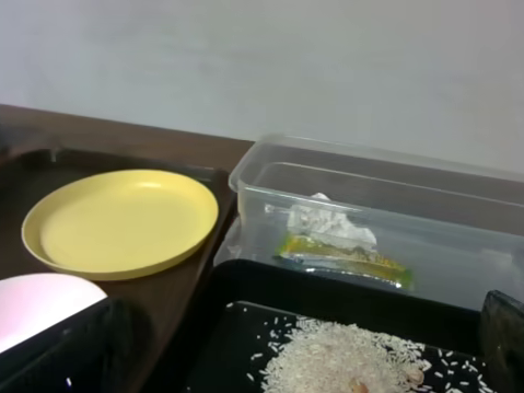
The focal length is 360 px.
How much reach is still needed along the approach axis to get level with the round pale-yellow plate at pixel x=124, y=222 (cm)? 26.1
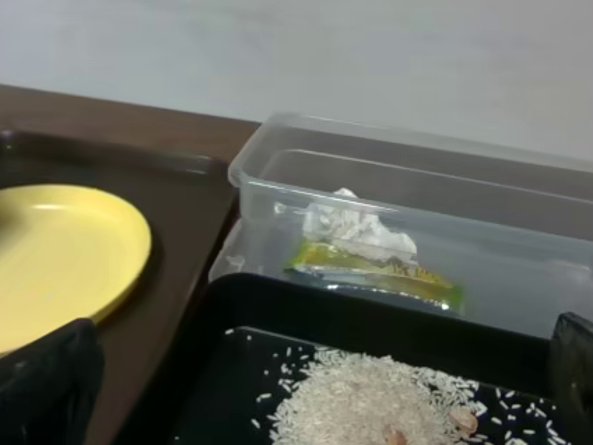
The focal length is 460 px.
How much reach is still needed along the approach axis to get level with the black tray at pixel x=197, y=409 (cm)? 11.0
